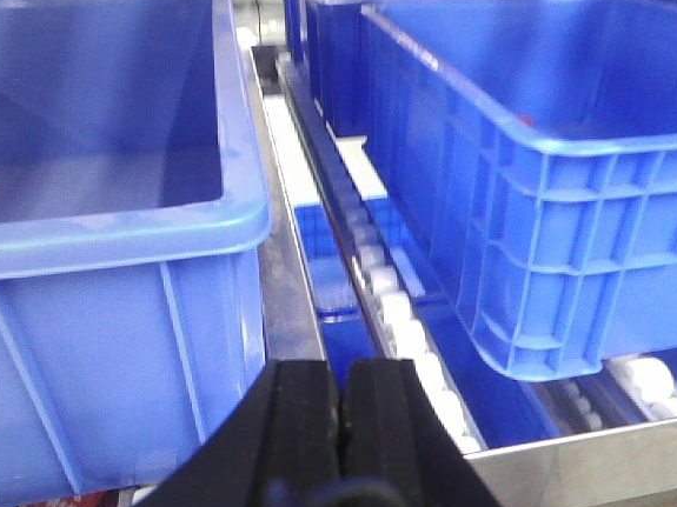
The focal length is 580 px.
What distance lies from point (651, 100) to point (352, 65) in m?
0.332

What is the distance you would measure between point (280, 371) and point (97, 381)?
0.606 ft

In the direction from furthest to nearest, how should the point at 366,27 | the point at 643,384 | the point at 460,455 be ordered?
the point at 366,27 → the point at 643,384 → the point at 460,455

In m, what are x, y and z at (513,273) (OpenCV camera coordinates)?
(0.106, 0.012, 0.356)

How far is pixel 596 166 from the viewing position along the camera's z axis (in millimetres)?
302

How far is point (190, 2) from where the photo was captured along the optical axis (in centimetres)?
57.6

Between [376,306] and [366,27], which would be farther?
[366,27]

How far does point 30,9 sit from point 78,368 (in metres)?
0.465

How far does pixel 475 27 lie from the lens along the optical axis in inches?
25.66

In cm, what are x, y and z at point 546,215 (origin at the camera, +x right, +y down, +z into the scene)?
(11.4, -2.1, 32.0)

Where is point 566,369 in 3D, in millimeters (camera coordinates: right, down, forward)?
(143, 73, 373)

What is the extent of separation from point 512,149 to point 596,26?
17.71 inches

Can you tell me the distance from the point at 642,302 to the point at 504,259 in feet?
0.288

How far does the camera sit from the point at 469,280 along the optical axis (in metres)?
0.418

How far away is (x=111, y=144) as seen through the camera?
0.644 m

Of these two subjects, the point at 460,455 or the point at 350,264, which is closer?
the point at 460,455

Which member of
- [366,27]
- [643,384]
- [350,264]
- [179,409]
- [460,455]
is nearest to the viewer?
[460,455]

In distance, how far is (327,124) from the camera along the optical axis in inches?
29.03

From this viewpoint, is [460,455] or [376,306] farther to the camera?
[376,306]

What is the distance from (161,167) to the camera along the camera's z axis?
62.2cm

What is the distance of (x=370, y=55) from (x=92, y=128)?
1.026ft

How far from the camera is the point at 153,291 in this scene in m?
0.244

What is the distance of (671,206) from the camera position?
0.327 m
